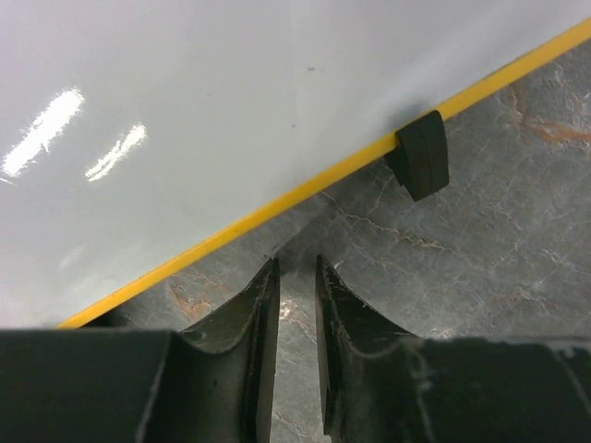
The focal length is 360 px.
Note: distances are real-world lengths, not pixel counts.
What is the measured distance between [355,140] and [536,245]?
0.096 m

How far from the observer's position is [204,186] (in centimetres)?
11.0

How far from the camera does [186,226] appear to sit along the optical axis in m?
0.117

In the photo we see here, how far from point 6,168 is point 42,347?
11.8 cm

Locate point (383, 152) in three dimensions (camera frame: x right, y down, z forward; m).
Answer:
(0.025, -0.021, 0.109)

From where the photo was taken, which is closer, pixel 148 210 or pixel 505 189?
pixel 148 210

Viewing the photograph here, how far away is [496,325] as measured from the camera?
15.7 cm

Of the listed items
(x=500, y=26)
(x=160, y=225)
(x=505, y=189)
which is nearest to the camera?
(x=500, y=26)

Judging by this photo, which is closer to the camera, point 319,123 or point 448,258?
point 319,123

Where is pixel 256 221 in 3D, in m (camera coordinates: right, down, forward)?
(-0.015, 0.000, 0.118)

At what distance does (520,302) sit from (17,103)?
208 mm

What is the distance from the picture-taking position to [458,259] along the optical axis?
0.150m

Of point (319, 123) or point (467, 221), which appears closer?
point (319, 123)

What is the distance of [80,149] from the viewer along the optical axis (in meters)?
0.117

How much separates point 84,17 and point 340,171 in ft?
0.324

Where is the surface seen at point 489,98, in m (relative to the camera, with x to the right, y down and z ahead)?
(0.070, -0.046, 0.133)

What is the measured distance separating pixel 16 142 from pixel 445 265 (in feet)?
0.544

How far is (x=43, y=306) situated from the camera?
0.430 ft

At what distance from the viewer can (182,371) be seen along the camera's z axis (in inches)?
1.48

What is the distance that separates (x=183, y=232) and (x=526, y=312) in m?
0.146

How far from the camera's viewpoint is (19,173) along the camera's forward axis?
0.120 m

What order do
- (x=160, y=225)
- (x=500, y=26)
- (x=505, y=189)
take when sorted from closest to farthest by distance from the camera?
(x=500, y=26)
(x=160, y=225)
(x=505, y=189)

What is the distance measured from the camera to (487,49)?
98 millimetres
